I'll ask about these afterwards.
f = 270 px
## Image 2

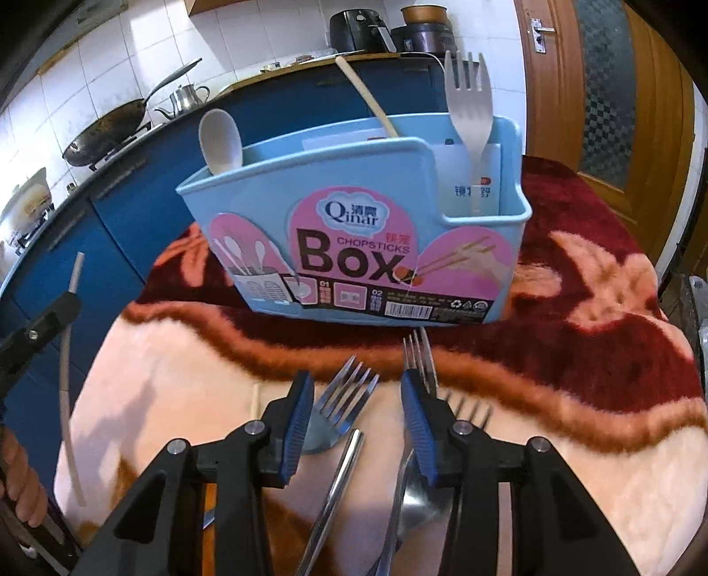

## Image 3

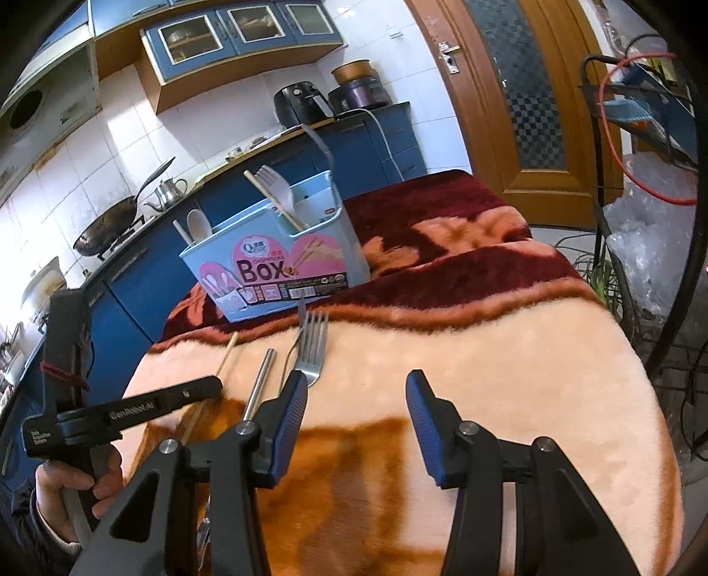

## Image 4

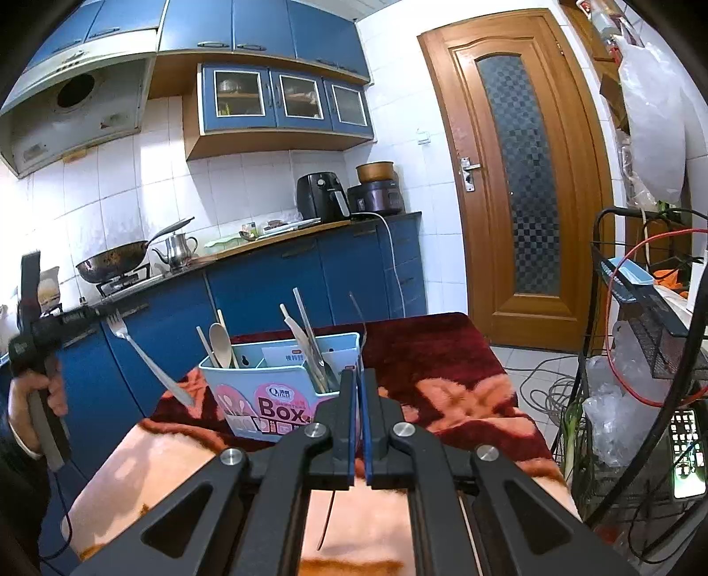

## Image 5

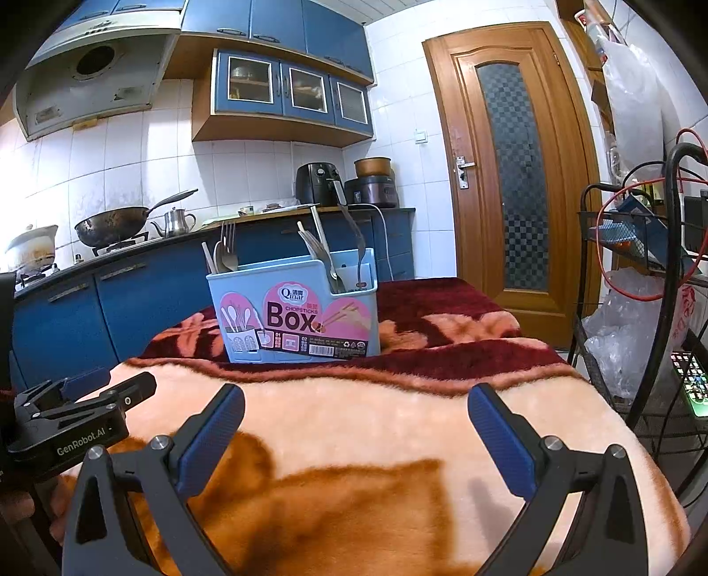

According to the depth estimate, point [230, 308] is 0.280 m from the camera.
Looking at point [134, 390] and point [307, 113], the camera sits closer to point [134, 390].
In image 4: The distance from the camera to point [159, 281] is 0.633 m.
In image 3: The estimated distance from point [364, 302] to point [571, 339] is 0.168 m.
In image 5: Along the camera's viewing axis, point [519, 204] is 1.124 m out.
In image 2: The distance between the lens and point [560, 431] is 0.095 m.
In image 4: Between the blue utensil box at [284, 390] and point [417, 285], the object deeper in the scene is point [417, 285].
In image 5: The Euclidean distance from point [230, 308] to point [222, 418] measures 0.219 m.
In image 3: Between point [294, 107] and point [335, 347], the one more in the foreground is point [335, 347].
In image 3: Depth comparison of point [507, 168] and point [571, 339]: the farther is point [507, 168].
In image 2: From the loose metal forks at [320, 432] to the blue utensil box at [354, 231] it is 0.097 m.
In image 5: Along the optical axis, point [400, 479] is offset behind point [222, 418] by 0.047 m.
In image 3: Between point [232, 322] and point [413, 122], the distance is 1.535 m.
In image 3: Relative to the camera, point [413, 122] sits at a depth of 1.276 m.
